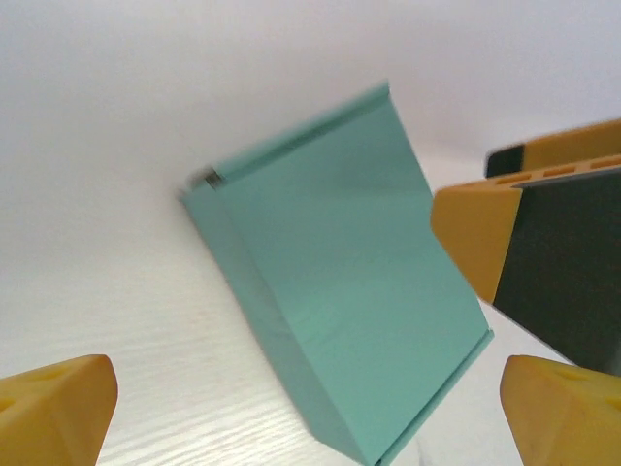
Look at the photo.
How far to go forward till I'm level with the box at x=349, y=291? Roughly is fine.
The box at x=349, y=291: 7 cm.
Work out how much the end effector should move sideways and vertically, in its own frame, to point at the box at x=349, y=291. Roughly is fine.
Go 2 cm to the right and 2 cm down.
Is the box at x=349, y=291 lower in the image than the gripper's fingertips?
No.
